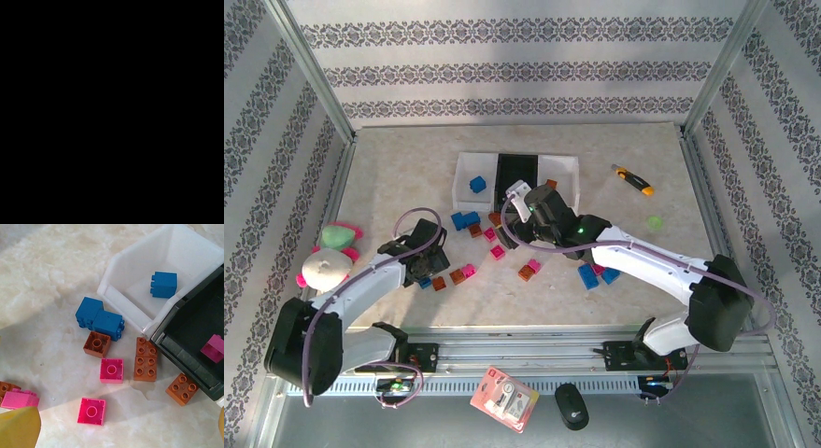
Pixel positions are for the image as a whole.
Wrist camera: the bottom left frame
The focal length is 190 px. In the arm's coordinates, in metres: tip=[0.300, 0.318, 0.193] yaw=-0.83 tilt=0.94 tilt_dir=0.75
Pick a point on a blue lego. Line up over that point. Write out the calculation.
Blue lego: pixel (163, 283)
Going straight down, the gripper lands at: (129, 435)
Offset right in the picture ≈ 0.058 m
Offset up in the picture ≈ 0.229 m
Picture right, in the arm's axes = (cos(yaw), sin(yaw)) = (cos(-0.83), sin(-0.83)) = (0.675, -0.738)
Picture up, in the arm's axes = (-sin(yaw), cos(yaw)) = (0.738, 0.675)
Move = offset right × picture right + offset up × picture up = 0.058 × (0.675, -0.738) + 0.229 × (0.738, 0.675) = (0.208, 0.112) m
Target = tip + move = (0.300, 0.318) + (0.208, 0.112) = (0.508, 0.430) m
Distance to move = √(0.208² + 0.112²) = 0.236 m
Lined up to begin with (within 0.02 m)? 0.236 ≥ 0.02, so no
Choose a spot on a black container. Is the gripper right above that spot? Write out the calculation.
Black container: pixel (183, 353)
Going straight down, the gripper lands at: (129, 435)
Offset right in the picture ≈ 0.073 m
Offset up in the picture ≈ 0.099 m
Picture right, in the arm's axes = (cos(yaw), sin(yaw)) = (cos(-0.83), sin(-0.83)) = (0.675, -0.738)
Picture up, in the arm's axes = (-sin(yaw), cos(yaw)) = (0.738, 0.675)
Move = offset right × picture right + offset up × picture up = 0.073 × (0.675, -0.738) + 0.099 × (0.738, 0.675) = (0.122, 0.013) m
Target = tip + move = (0.300, 0.318) + (0.122, 0.013) = (0.422, 0.331) m
Distance to move = √(0.122² + 0.013²) = 0.123 m
Lined up (within 0.02 m)? 0.123 ≥ 0.02, so no
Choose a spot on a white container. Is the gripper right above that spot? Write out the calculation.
White container: pixel (120, 275)
Going straight down, the gripper lands at: (129, 435)
Offset right in the picture ≈ -0.016 m
Offset up in the picture ≈ 0.236 m
Picture right, in the arm's axes = (cos(yaw), sin(yaw)) = (cos(-0.83), sin(-0.83)) = (0.675, -0.738)
Picture up, in the arm's axes = (-sin(yaw), cos(yaw)) = (0.738, 0.675)
Move = offset right × picture right + offset up × picture up = -0.016 × (0.675, -0.738) + 0.236 × (0.738, 0.675) = (0.163, 0.171) m
Target = tip + move = (0.300, 0.318) + (0.163, 0.171) = (0.463, 0.489) m
Distance to move = √(0.163² + 0.171²) = 0.236 m
Lined up (within 0.02 m)? 0.236 ≥ 0.02, so no
